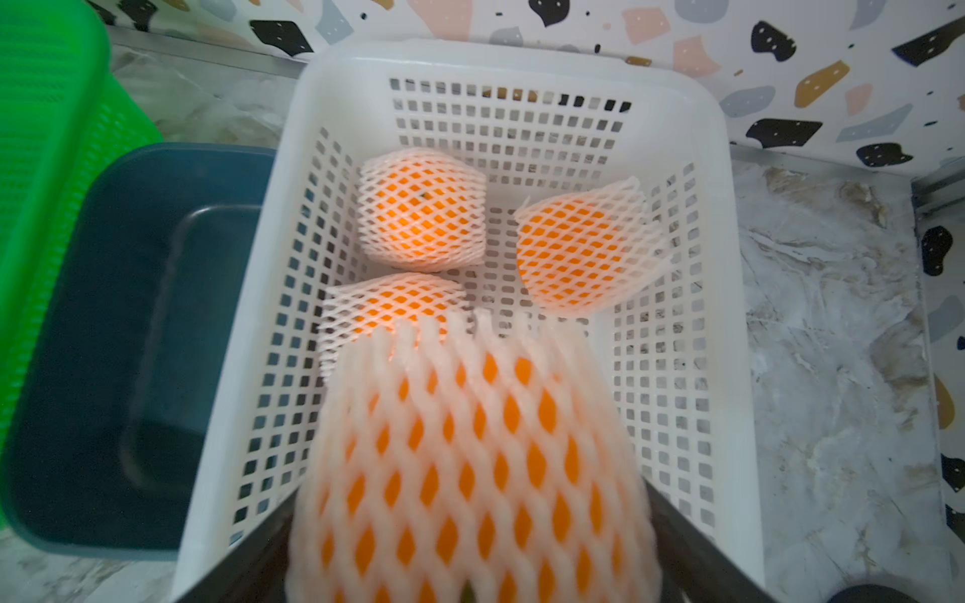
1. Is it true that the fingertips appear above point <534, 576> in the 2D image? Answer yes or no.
Yes.
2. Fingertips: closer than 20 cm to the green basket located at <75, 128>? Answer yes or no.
No.
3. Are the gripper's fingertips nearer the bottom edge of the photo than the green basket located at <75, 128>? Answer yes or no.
Yes.
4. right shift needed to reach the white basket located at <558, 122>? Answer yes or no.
Yes.
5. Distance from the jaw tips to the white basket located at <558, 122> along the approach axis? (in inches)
8.2
